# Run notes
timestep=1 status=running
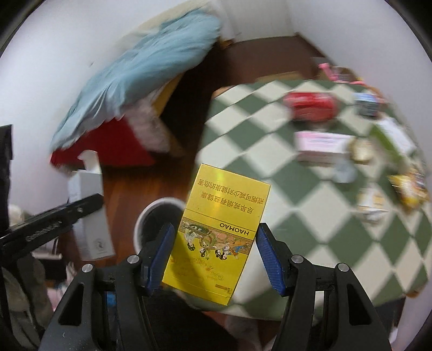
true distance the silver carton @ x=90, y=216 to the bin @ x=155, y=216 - 42.3 cm.
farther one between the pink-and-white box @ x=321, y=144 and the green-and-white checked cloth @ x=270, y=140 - The green-and-white checked cloth.
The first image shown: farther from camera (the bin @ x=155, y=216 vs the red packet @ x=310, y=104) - The bin.
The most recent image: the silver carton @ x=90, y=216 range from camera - 16.8 cm.
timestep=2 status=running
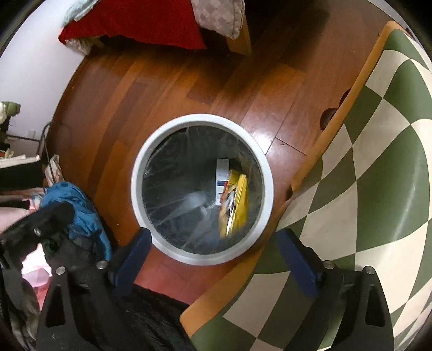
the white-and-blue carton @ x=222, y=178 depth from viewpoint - 45.8 cm.
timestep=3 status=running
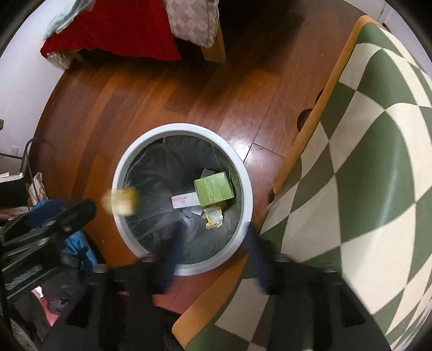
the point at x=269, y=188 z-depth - 48.3 cm.
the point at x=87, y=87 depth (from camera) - 68.5 cm.
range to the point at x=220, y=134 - 51.8 cm.
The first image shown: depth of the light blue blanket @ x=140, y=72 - 51.1 cm.
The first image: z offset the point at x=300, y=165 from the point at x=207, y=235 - 16.3 cm.
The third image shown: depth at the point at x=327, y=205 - 11.6 cm.
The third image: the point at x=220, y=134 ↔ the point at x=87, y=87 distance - 94.9 cm.
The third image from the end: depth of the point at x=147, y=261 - 6.9 cm.
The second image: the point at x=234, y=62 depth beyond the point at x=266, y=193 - 29.1 cm.
